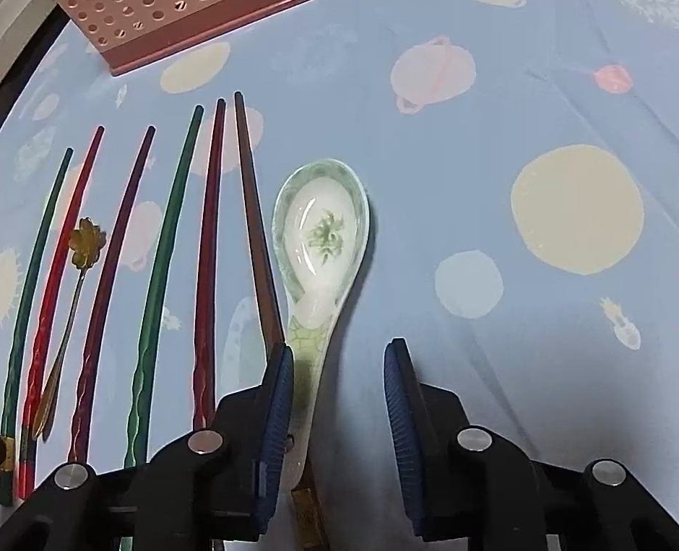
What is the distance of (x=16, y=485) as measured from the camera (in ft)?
0.56

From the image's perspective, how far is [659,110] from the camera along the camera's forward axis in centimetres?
14.7

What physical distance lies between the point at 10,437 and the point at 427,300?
8.90 inches

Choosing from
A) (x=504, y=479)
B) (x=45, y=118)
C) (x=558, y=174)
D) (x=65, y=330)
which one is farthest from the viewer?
(x=45, y=118)

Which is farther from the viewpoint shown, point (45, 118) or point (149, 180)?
point (45, 118)

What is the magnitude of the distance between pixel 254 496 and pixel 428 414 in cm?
3.8

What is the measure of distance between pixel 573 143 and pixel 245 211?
141mm

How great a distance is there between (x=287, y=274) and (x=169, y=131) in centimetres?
13.2

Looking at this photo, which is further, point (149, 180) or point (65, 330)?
point (149, 180)

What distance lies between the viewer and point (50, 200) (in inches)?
9.93

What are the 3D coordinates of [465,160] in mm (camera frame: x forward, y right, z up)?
(167, 50, 45)

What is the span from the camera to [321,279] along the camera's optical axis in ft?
0.53

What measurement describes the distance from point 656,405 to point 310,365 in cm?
11.6

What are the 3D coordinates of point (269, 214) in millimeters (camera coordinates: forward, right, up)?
(186, -30, 25)

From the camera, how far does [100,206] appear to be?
22.9 centimetres

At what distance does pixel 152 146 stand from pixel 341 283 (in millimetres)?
155

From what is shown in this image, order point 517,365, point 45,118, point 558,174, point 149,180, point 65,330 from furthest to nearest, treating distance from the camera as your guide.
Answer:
point 45,118 → point 149,180 → point 65,330 → point 558,174 → point 517,365

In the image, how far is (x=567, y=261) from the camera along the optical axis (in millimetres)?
139

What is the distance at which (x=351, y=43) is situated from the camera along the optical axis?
0.718 feet

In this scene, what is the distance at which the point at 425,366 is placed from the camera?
0.14m

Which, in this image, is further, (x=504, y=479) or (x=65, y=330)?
(x=65, y=330)

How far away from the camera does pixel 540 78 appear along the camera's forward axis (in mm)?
173

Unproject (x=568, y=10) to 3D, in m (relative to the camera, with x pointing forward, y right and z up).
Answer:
(0.185, 0.123, 0.139)
